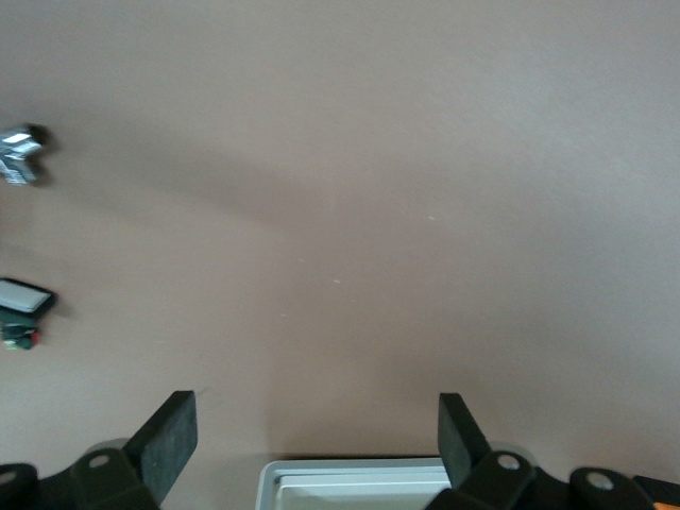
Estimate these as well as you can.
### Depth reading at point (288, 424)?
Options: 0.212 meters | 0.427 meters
0.427 meters

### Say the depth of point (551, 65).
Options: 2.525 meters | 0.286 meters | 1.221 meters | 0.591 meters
0.286 meters

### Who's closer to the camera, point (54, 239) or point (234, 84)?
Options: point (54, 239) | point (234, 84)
point (234, 84)

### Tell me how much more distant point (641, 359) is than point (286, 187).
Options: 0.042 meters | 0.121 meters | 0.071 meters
0.071 meters

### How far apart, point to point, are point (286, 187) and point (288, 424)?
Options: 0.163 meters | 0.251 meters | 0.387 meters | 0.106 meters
0.251 meters

